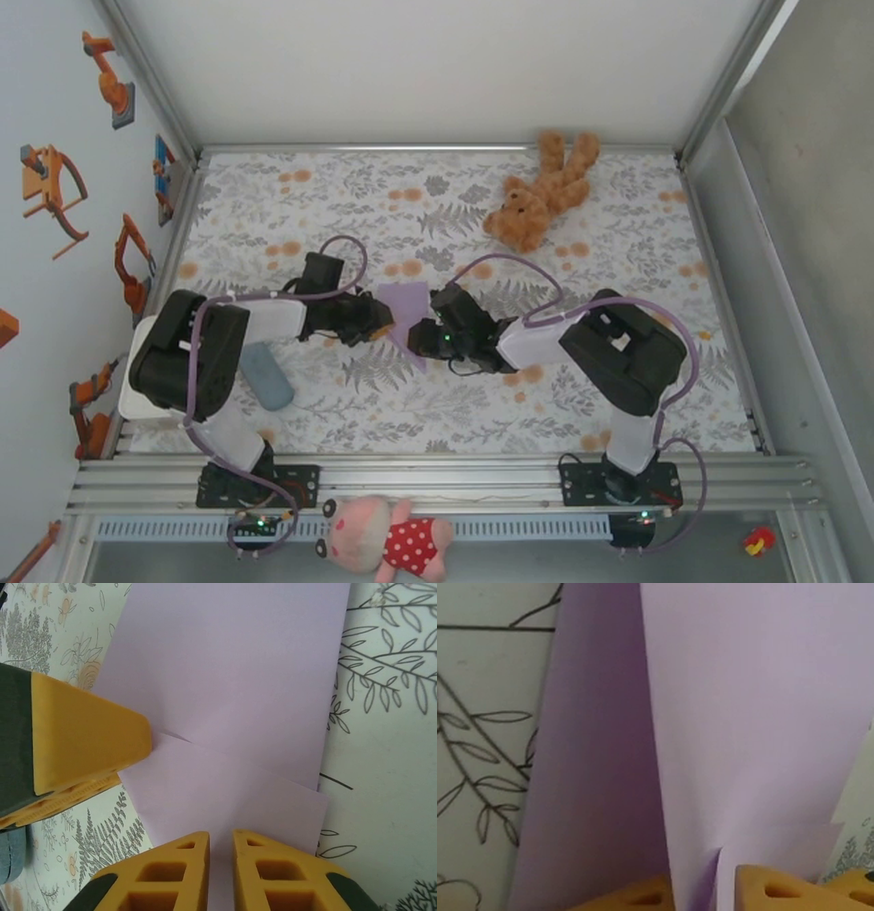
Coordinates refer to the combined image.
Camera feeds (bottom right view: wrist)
so is the paper at pixel [777, 619] left of the tool tip or what
Return JSON. Answer: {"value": false}
What's the remaining forward stroke to the paper at pixel [777, 619] in cm? Return JSON. Answer: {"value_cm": 2.9}
